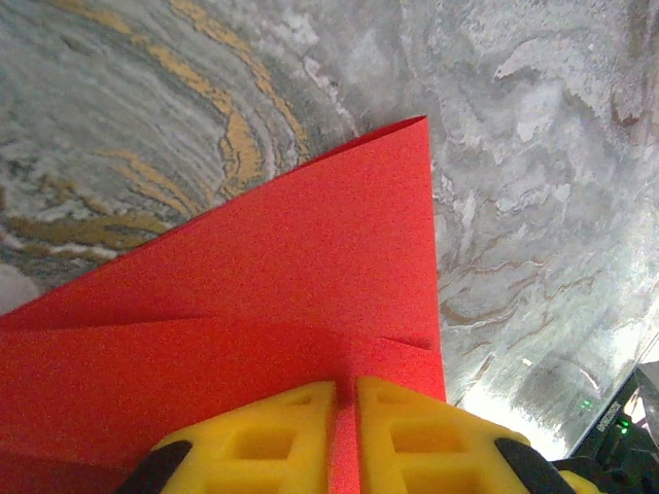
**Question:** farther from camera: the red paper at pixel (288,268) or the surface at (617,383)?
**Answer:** surface at (617,383)

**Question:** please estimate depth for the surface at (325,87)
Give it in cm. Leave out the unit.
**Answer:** 6.6

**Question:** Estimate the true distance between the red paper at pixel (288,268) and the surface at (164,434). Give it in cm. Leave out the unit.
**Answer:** 3.4

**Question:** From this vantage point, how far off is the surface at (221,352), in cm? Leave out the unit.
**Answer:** 6.7

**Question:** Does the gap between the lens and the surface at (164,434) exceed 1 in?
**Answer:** Yes

